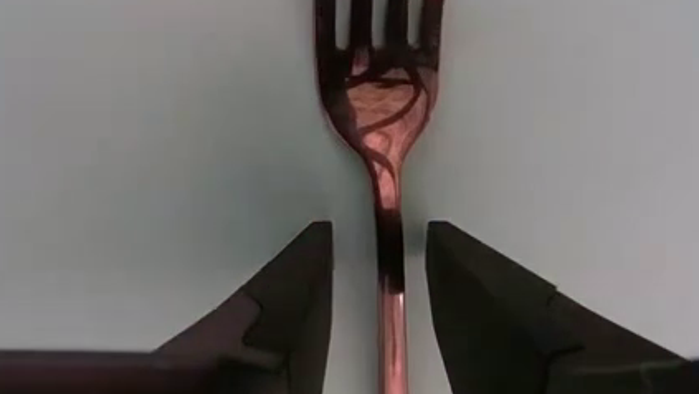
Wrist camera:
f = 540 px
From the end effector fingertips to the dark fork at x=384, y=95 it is 3.0 cm.
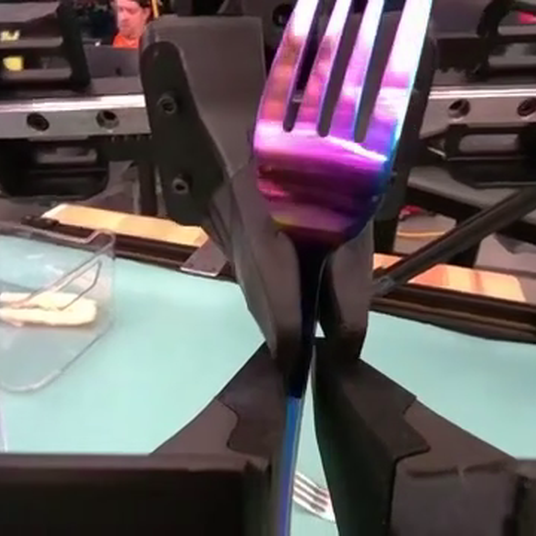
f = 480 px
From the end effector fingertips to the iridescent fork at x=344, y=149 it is 4.9 cm.
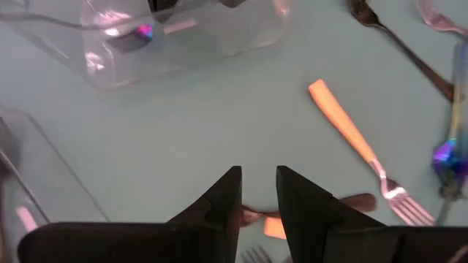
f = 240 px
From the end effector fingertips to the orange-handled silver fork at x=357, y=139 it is 20.1 cm.
